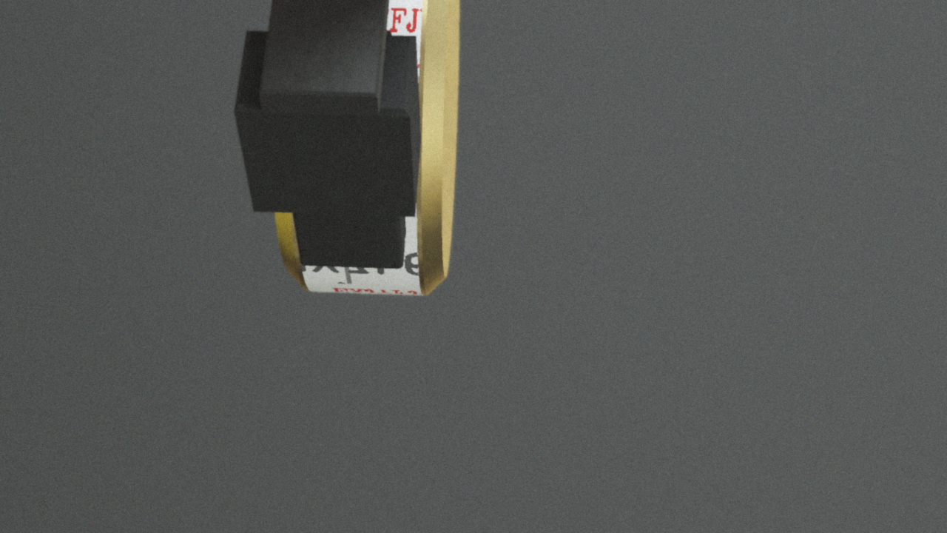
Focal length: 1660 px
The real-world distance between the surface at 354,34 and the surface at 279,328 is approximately 390 millimetres.
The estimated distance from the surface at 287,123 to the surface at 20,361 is 401 millimetres.
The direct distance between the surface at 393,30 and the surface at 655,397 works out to 332 millimetres.
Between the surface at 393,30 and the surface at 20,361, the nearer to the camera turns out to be the surface at 393,30.
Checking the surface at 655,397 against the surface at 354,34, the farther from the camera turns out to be the surface at 655,397.
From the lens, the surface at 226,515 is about 611 millimetres away.
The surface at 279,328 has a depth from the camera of 657 millimetres.
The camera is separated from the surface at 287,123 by 279 millimetres.
